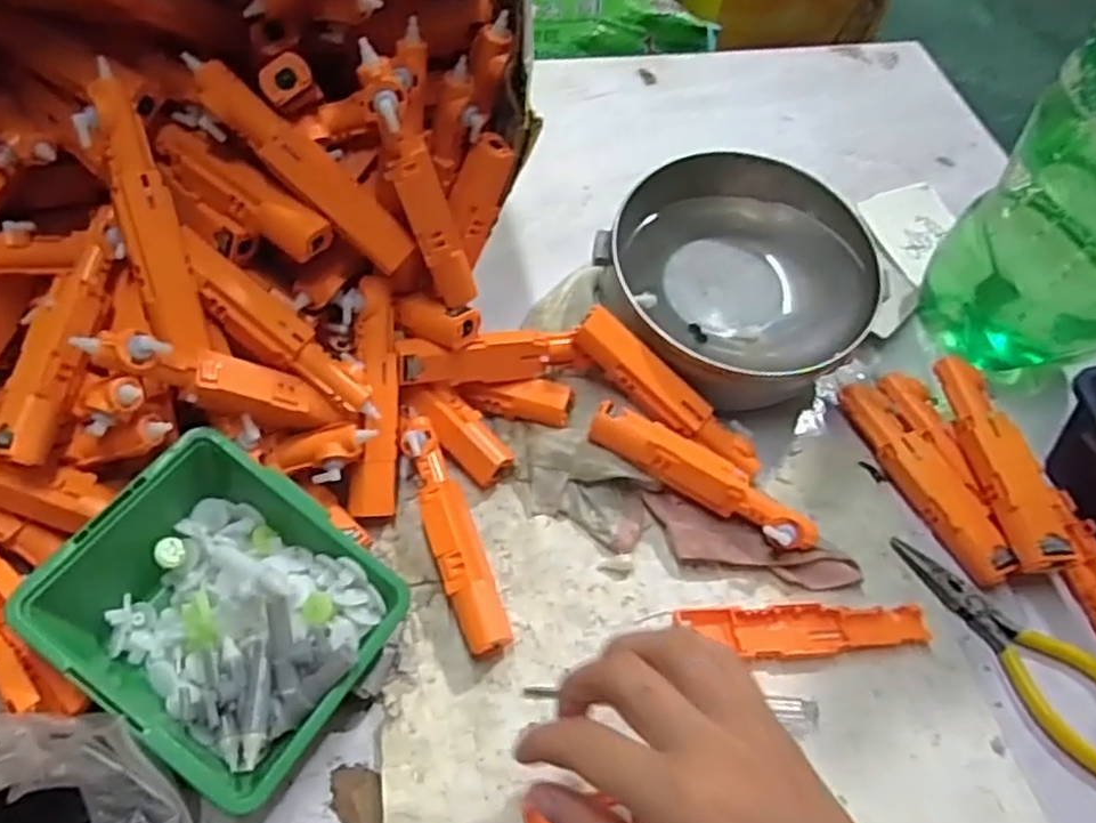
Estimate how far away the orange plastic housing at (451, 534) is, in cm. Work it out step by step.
Edges: (406, 410), (493, 656)
Physical size ≈ 12.8 cm
Size in the image = sqrt((493 - 406)^2 + (656 - 410)^2) = 261 px
Focal length ≈ 770 px
Depth = focal length * physical size / size in the image = 770 * 12.8 / 261 = 37.8 cm
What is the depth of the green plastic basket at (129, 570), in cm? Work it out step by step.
Edges: (73, 536), (314, 745)
Physical size ≈ 13.7 cm
Size in the image = sqrt((314 - 73)^2 + (745 - 536)^2) = 319 px
Depth = focal length * physical size / size in the image = 770 * 13.7 / 319 = 33.1 cm
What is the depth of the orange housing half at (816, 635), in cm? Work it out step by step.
Edges: (673, 623), (925, 623)
Physical size ≈ 12.0 cm
Size in the image = 925 - 673 = 252 px
Depth = focal length * physical size / size in the image = 770 * 12.0 / 252 = 36.7 cm
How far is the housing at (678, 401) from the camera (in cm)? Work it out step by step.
Edges: (582, 320), (753, 475)
Physical size ≈ 12.3 cm
Size in the image = sqrt((753 - 582)^2 + (475 - 320)^2) = 231 px
Depth = focal length * physical size / size in the image = 770 * 12.3 / 231 = 41.0 cm
